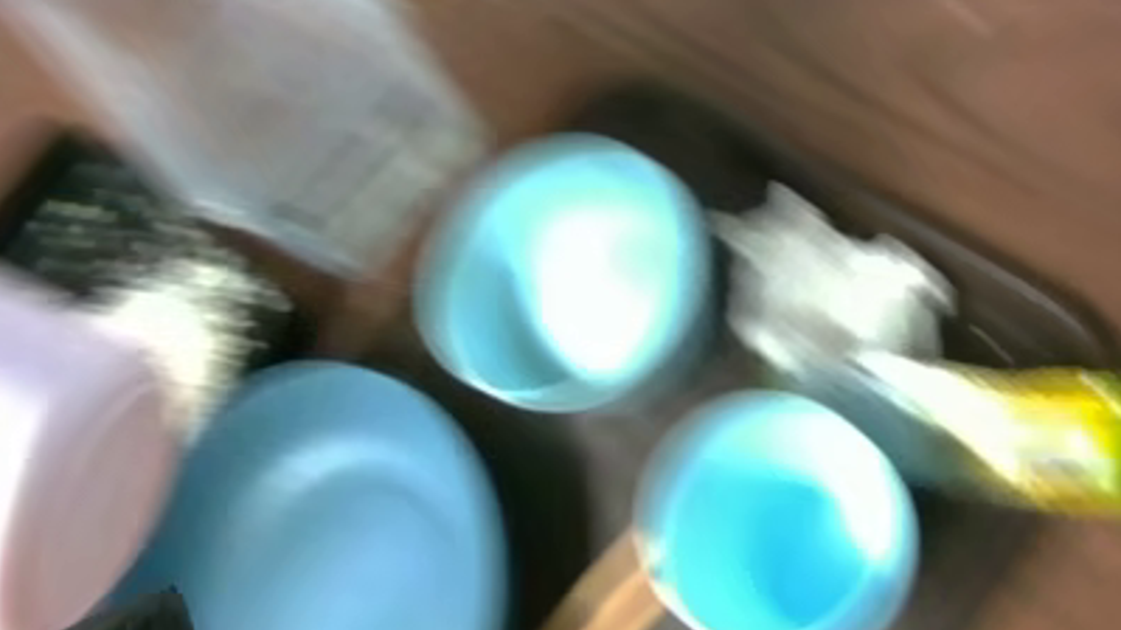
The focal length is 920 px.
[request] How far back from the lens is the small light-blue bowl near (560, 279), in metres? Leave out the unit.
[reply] 0.44
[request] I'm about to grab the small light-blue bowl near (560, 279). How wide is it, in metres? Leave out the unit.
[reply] 0.13
